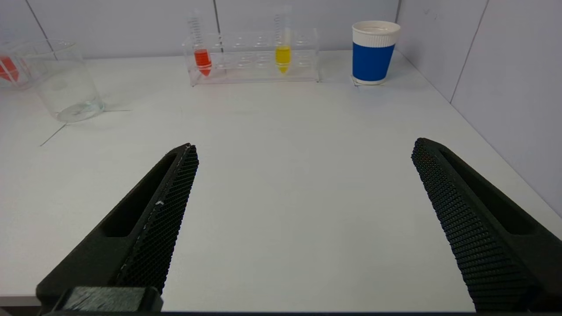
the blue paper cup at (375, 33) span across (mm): 63
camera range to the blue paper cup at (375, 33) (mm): 440
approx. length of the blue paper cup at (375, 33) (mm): 107
